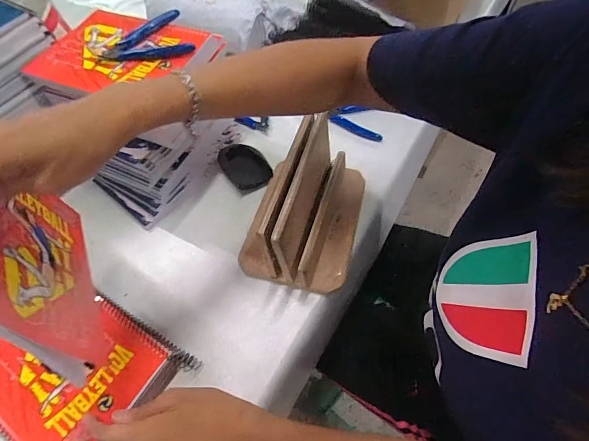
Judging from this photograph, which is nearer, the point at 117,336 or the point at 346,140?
the point at 117,336

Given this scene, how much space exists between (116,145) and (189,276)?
0.835ft

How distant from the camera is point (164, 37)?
467 millimetres

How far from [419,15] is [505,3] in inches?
16.72

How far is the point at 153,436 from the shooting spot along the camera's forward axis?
0.335 meters

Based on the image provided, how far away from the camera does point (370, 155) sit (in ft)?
1.867

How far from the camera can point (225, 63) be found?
303 millimetres

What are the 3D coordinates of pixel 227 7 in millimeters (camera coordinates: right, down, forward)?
(-122, -386, 665)

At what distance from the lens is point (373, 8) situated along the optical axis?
0.688 metres

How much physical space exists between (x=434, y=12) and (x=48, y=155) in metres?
0.737

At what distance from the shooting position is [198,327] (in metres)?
0.455

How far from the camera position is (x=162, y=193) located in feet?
1.773

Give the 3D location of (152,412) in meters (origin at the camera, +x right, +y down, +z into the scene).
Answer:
(-0.135, 0.182, 0.348)

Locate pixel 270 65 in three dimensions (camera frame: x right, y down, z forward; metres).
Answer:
(-0.021, -0.133, 0.315)

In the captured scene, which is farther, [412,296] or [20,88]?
[412,296]

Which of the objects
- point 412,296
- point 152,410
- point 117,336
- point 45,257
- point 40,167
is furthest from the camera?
point 412,296

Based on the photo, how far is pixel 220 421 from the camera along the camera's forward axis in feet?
1.135

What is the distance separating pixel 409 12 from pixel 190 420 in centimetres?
76.4

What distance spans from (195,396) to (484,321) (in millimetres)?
272

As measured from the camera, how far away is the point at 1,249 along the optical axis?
0.265 meters

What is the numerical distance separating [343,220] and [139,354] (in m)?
0.294

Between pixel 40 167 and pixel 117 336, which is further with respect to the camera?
pixel 117 336

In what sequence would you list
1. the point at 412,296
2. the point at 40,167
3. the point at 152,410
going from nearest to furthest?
the point at 40,167
the point at 152,410
the point at 412,296
